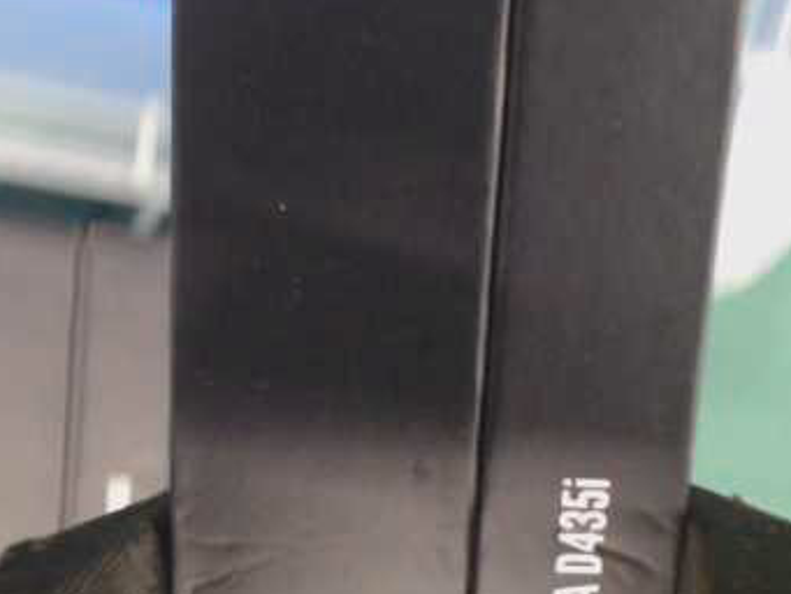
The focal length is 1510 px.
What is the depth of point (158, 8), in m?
0.377
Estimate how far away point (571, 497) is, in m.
0.138
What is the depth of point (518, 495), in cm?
13.8
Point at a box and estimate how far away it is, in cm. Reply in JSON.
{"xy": [339, 35], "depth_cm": 12.2}
